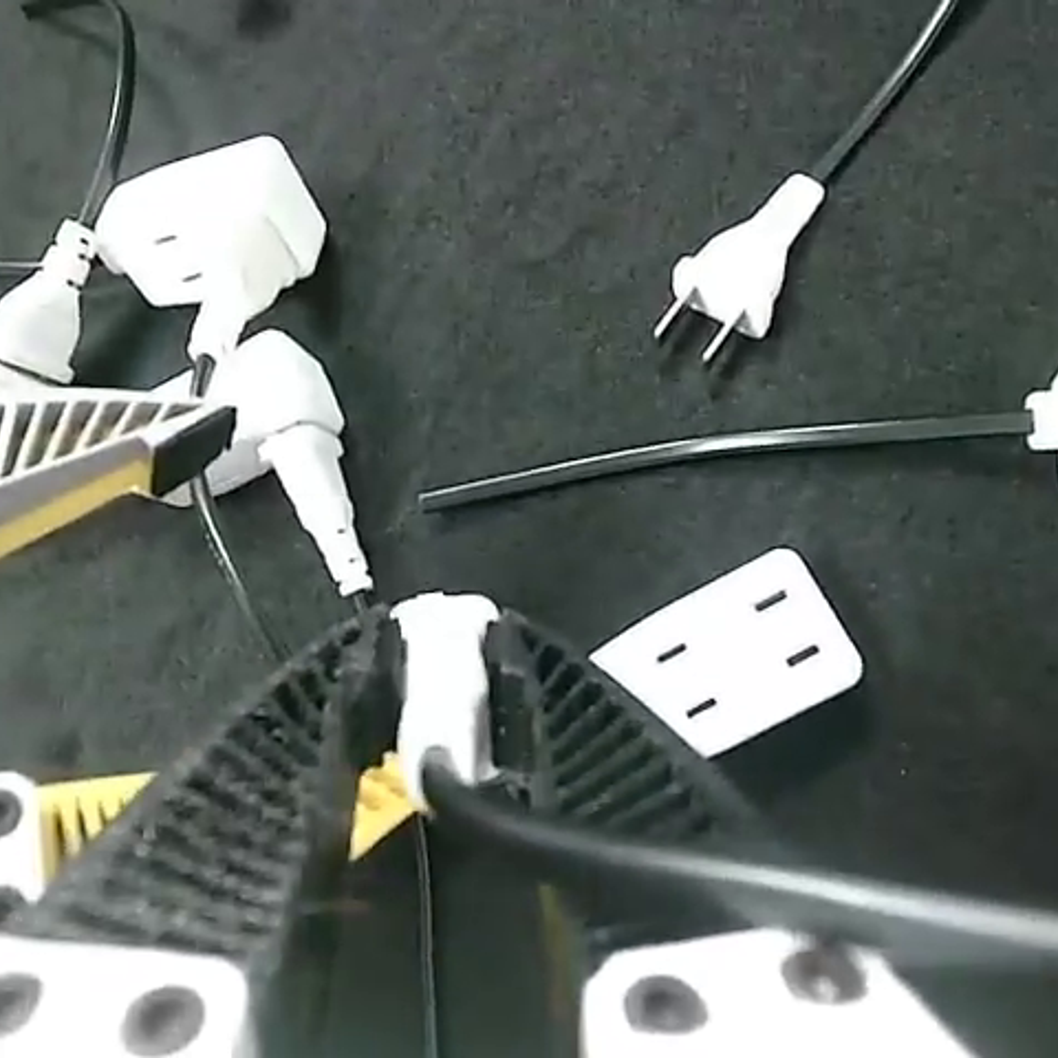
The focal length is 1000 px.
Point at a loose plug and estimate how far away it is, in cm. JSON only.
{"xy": [735, 270], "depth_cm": 21.9}
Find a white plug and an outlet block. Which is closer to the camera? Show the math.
White plug: pixel (441, 706), depth ≈ 12.0 cm
Outlet block: pixel (735, 640), depth ≈ 19.1 cm
Depths: 12.0 < 19.1
Answer: white plug
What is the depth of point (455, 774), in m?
0.114
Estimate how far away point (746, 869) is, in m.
0.084
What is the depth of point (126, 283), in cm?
26.9
